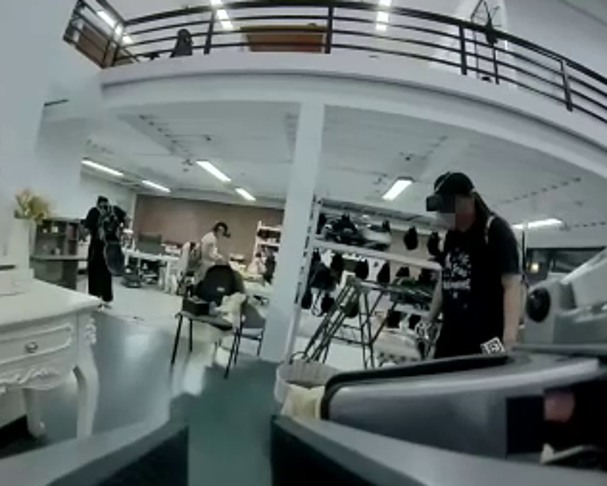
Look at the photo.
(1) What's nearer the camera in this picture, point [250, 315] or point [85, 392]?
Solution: Point [85, 392]
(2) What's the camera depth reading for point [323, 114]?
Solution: Approx. 2.59 m
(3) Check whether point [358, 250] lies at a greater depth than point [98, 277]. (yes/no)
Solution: No
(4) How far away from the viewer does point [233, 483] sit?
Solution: Approx. 0.94 m
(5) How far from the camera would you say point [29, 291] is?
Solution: Approx. 0.66 m
